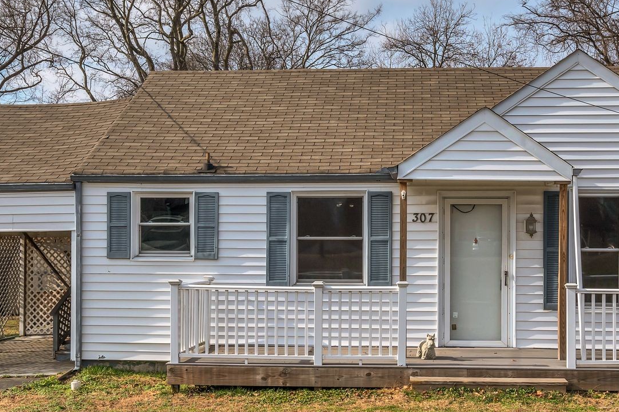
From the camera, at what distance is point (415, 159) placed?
9.13 meters

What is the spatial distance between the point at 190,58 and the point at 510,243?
70.3 feet

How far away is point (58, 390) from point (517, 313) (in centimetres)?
631

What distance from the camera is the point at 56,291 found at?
14.8 meters

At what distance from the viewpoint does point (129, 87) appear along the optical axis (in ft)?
94.1

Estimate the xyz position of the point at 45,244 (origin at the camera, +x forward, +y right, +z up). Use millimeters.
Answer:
(14214, -5263, -783)

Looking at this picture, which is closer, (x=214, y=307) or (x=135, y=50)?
(x=214, y=307)

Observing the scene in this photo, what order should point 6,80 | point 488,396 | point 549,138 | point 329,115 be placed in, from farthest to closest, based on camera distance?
point 6,80 > point 329,115 > point 549,138 > point 488,396

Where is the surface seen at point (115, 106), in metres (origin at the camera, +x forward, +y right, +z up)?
(13.74, -3.71, 1.90)

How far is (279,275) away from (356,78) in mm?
4601

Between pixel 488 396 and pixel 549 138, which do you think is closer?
pixel 488 396

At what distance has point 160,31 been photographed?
28.0 m

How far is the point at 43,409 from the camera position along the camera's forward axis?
8.21 m

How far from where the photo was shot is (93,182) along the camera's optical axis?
1049cm

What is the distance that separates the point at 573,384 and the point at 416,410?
220 centimetres

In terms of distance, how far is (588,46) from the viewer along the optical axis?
92.5 ft

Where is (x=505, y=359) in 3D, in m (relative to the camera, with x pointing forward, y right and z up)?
(9.05, 2.54, -1.99)

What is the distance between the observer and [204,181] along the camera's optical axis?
10.4 meters

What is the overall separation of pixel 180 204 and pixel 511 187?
4782 millimetres

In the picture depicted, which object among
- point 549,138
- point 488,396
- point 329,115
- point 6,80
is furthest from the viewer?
point 6,80

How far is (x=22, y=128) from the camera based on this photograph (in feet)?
43.0

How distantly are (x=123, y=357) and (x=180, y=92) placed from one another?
16.1 feet

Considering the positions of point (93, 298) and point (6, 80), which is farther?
point (6, 80)
